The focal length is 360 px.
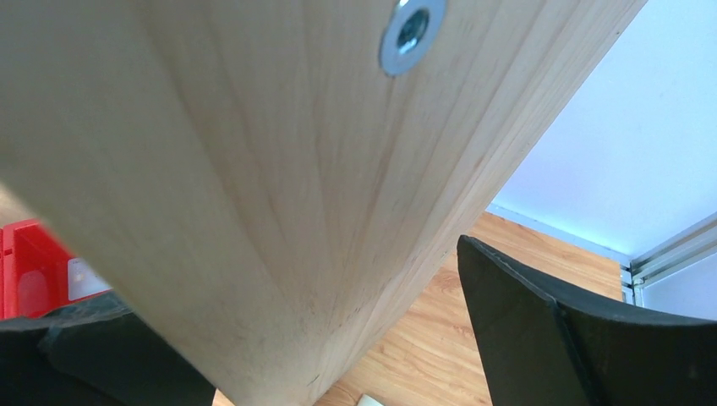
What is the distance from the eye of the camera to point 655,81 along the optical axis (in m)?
0.378

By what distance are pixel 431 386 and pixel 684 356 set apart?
1.348 feet

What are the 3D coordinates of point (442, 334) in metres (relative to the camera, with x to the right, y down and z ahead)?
(0.108, 0.165, 0.447)

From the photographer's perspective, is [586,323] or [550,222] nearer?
[586,323]

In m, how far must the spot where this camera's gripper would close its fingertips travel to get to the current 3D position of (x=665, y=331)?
0.111

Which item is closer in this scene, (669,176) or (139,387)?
(139,387)

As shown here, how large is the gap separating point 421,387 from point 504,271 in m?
0.363

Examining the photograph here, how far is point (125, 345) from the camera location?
6.9 centimetres

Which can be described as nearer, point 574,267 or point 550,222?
point 574,267

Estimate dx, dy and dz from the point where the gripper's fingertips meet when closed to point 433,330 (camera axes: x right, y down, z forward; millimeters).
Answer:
(103, 142, 299)

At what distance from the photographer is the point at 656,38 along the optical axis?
1.151 ft

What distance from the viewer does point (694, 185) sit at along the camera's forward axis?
17.59 inches

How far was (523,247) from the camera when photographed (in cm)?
53.8

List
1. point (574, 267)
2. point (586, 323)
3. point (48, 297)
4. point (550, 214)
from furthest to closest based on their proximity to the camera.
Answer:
point (550, 214) → point (574, 267) → point (48, 297) → point (586, 323)

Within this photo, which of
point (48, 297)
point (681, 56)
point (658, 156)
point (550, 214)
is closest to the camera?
point (681, 56)

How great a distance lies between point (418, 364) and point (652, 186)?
1.248 feet

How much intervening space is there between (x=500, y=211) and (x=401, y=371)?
299 mm

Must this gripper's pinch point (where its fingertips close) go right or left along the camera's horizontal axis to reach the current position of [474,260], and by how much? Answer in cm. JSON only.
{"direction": "right", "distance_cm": 4.8}

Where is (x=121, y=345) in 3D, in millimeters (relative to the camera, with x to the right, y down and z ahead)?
(-44, 27, 68)

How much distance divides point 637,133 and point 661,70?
8.0 cm

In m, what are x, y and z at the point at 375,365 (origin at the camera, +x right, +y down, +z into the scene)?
(0.024, 0.189, 0.415)

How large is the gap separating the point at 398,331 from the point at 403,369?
42 mm

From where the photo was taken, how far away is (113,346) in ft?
0.217

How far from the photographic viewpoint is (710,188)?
441mm

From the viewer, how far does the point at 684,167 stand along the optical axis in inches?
17.07

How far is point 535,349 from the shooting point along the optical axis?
8.5cm

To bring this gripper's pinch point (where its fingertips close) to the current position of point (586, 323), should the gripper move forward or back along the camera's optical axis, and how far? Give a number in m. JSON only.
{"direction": "back", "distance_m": 0.083}
